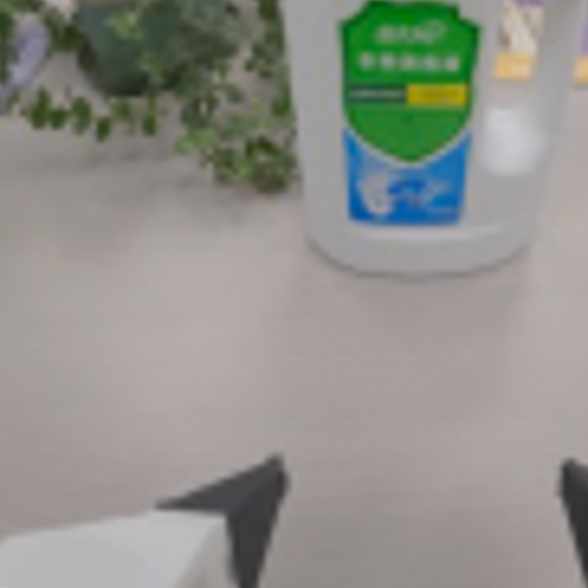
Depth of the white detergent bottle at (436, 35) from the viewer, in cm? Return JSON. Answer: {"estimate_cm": 18.6}
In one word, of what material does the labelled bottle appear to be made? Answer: Plastic
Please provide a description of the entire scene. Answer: A whitish bottle with a green and blue label stands on a pale, greyish surface, with leafy green foliage to its left. Two dark, pointed gripper tips extend into view from the bottom of the image, alongside a white object in the lower left corner. The image is somewhat blurry.
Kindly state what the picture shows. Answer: The picture shows a blurry view, past the dark tips of a gripper, of a labelled bottle and green foliage on a pale surface.
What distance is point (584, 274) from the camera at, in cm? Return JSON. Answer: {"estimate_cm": 28.2}
